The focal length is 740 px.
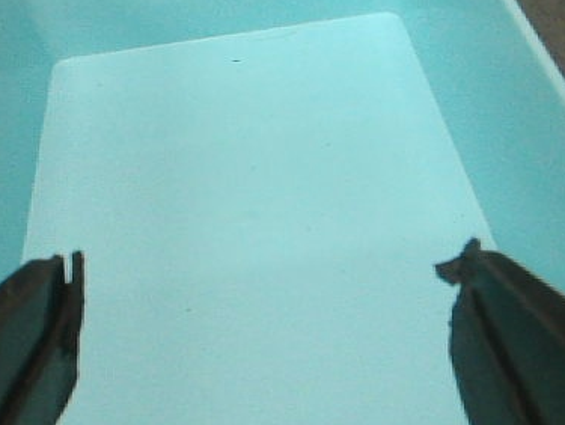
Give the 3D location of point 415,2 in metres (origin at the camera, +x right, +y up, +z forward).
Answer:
(0.077, 0.121, 0.420)

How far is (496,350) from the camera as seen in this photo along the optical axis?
10.2cm

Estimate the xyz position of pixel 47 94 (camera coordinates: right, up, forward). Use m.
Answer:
(-0.138, 0.069, 0.426)

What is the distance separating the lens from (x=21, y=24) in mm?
396

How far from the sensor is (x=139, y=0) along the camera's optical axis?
1.401 ft

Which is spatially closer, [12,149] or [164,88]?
[12,149]

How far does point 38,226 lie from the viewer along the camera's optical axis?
0.368m

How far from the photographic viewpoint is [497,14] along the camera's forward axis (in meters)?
0.306

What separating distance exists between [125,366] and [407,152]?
0.570 feet

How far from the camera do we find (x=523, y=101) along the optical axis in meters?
0.291

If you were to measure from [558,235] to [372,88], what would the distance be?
0.166 metres

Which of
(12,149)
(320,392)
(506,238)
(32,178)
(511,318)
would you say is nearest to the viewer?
(511,318)

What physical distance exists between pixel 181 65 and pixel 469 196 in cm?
18.9

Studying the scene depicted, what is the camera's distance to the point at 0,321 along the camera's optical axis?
8.9 cm

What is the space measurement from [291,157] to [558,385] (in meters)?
0.305

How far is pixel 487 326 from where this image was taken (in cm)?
10.5

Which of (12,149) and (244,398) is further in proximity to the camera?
(12,149)

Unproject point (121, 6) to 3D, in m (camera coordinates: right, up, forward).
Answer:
(-0.096, 0.122, 0.429)

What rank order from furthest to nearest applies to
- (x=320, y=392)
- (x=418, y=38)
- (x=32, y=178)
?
(x=418, y=38) → (x=32, y=178) → (x=320, y=392)

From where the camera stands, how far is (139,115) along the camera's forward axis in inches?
16.39

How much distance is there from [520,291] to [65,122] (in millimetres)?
360
